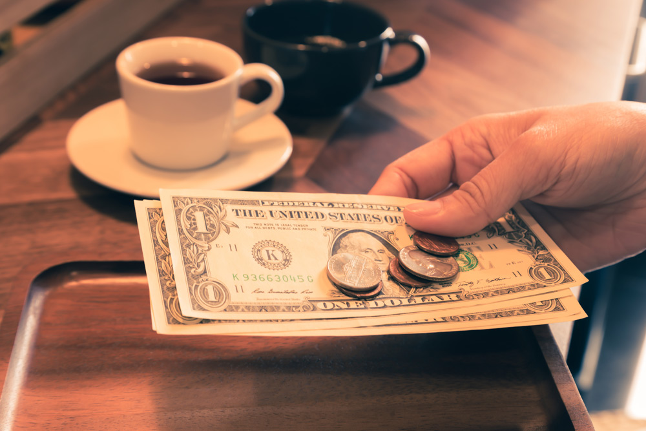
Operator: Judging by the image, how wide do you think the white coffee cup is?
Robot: Somewhere near 75mm.
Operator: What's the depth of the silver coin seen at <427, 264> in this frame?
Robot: It's roughly 333mm from the lens.
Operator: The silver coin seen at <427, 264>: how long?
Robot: Looks like 25mm.
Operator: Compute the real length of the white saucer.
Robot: It's 109mm long.
